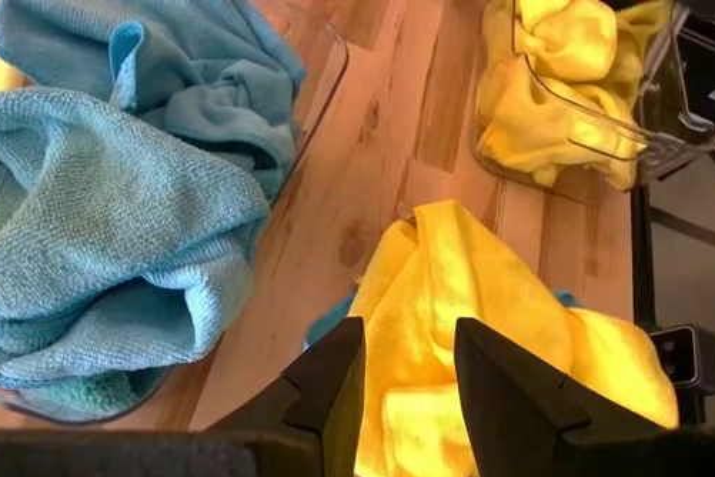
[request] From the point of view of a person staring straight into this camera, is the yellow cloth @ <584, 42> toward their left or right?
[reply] left
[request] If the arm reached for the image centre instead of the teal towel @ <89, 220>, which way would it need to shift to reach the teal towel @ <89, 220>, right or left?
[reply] left
